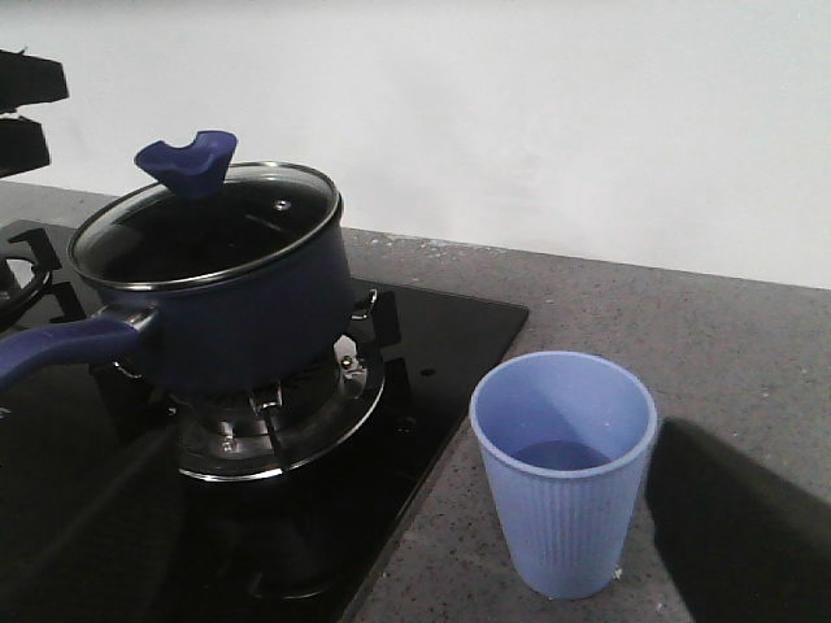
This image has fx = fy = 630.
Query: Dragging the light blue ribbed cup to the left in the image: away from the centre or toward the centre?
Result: toward the centre
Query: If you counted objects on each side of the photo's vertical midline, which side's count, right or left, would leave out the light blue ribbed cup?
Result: left
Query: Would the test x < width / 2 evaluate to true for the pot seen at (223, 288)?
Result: yes
